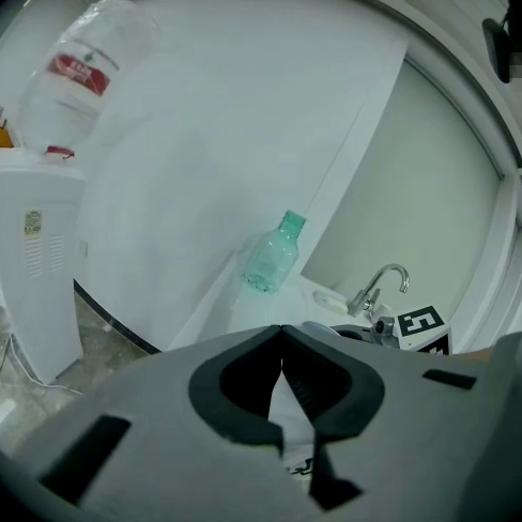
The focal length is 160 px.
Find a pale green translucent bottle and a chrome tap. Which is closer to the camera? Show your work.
Pale green translucent bottle: at (273, 258), depth ≈ 43.9 cm
Chrome tap: at (361, 302), depth ≈ 56.8 cm
Depths: 43.9 < 56.8
Closer to the camera: pale green translucent bottle
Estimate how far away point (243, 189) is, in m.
0.55
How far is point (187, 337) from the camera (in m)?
0.17
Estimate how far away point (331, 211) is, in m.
0.58
